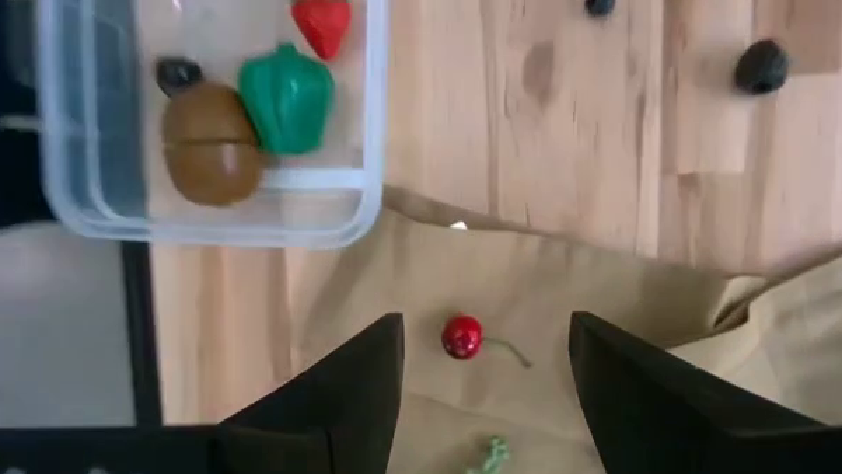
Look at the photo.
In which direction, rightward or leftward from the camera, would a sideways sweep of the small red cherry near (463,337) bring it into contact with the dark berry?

leftward

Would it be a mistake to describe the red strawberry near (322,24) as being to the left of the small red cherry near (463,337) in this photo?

no

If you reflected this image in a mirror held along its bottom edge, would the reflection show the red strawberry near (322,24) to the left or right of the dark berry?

right

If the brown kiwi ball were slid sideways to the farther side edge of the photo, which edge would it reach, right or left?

right

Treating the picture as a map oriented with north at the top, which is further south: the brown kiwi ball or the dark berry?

the brown kiwi ball

